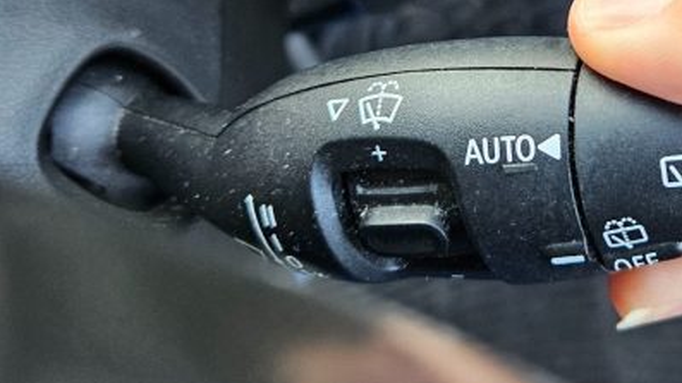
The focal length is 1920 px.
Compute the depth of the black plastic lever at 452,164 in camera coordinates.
28cm.

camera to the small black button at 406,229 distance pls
29cm.

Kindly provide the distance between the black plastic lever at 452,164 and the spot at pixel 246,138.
4cm.

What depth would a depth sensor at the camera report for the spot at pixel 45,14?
32cm.

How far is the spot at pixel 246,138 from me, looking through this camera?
30cm.

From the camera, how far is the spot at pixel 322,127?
29cm.

